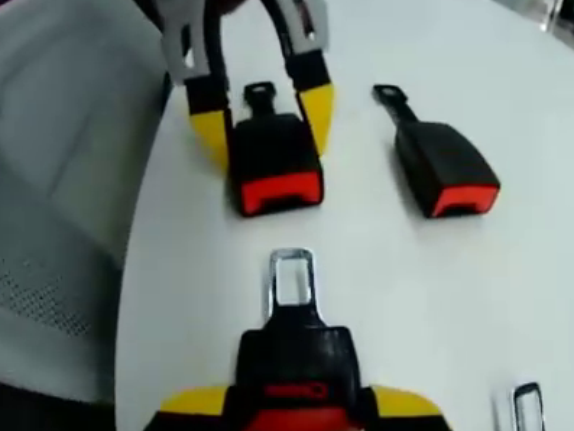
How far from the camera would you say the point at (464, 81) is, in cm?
29.4 centimetres.
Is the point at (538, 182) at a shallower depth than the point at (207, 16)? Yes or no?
No
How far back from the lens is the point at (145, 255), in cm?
17.3 centimetres.
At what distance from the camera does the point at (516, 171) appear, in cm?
Estimated at 20.3 centimetres.
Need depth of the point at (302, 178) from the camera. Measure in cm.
16.6 centimetres.
